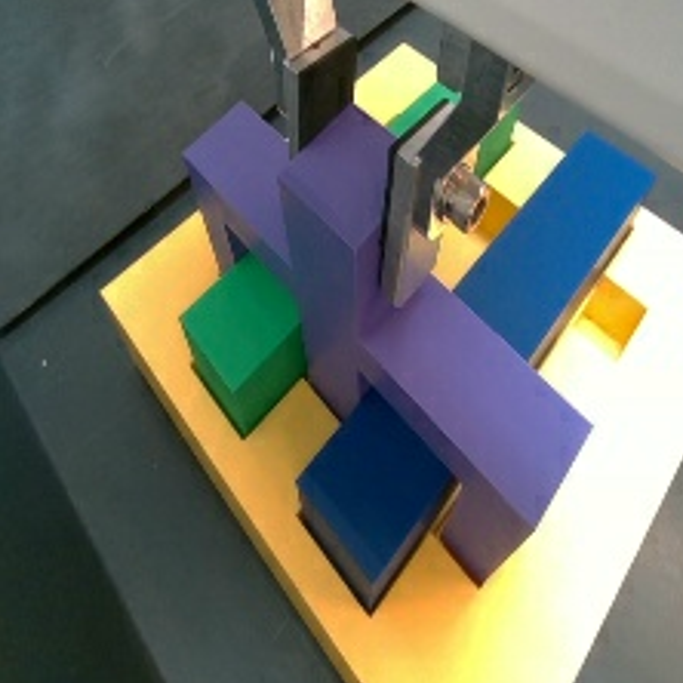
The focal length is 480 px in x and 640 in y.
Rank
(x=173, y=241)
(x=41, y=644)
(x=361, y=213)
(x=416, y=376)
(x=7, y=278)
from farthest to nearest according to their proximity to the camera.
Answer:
(x=7, y=278)
(x=173, y=241)
(x=41, y=644)
(x=416, y=376)
(x=361, y=213)

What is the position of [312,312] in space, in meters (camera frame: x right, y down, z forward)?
(-0.010, -0.008, 0.171)

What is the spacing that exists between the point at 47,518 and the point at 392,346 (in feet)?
0.584

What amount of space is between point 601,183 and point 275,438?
175 mm

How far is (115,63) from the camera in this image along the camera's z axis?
308 millimetres

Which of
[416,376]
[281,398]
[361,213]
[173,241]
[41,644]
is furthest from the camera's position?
[173,241]

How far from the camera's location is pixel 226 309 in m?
0.198

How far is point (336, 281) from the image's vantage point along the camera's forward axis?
0.140m

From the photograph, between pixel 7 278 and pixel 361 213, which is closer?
pixel 361 213

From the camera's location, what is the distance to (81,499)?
247 millimetres

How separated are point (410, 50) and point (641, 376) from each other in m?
0.209

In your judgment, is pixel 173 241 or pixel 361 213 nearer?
pixel 361 213

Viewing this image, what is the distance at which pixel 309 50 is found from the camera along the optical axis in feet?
0.426

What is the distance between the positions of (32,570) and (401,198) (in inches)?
7.21

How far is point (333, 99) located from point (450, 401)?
0.075 meters

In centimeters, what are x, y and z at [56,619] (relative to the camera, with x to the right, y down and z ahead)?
(-11.0, 8.1, 18.4)

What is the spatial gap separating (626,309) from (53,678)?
0.269 metres

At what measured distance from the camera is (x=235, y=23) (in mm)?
349

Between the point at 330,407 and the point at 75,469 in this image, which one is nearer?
the point at 330,407

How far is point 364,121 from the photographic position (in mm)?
141

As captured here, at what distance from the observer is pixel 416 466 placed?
0.540 feet

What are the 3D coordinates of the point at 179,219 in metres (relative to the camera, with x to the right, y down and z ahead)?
(-0.113, -0.064, 0.332)

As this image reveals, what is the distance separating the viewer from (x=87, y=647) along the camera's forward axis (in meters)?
0.188
